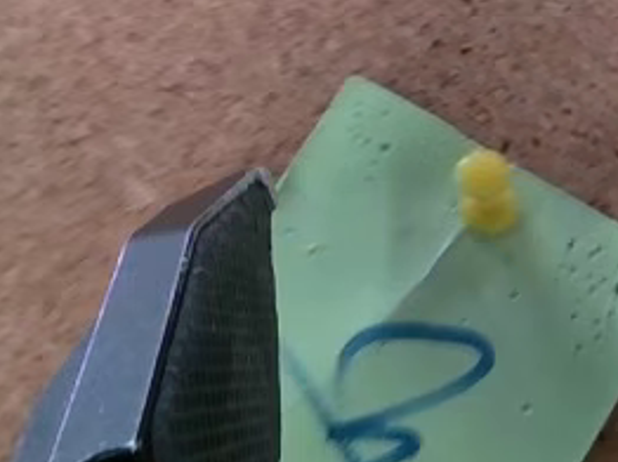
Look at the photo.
Splitting the image down the middle and listing items per half, on which half's list, left or right, does the still-pinned light-green paper note appear?
A) right
B) left
A
From which side should air be blown at the still-pinned light-green paper note to move it toward the photo's middle, left or right?
A) right
B) left
A
As a diptych made by cutting this image in two, which panel shows the yellow pushpin, right or left?
A) left
B) right
B
